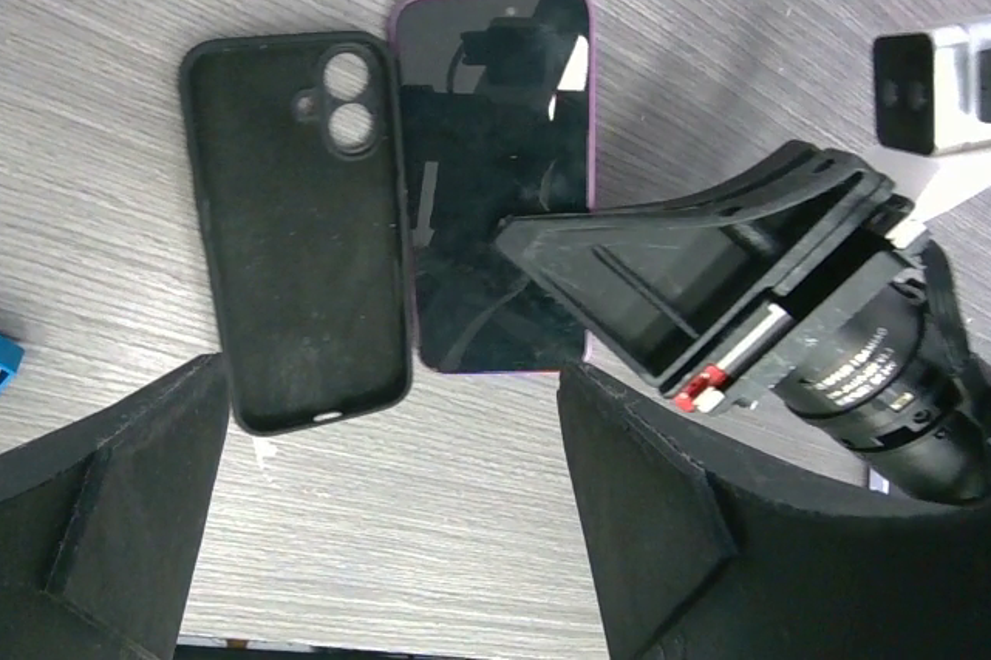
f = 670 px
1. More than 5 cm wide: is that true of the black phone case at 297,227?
yes
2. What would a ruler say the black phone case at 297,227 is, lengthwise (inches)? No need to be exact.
6 in
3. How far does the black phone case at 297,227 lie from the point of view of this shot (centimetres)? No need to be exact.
25 cm
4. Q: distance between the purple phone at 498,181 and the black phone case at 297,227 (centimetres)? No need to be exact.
8 cm
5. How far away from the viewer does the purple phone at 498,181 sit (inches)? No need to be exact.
10 in
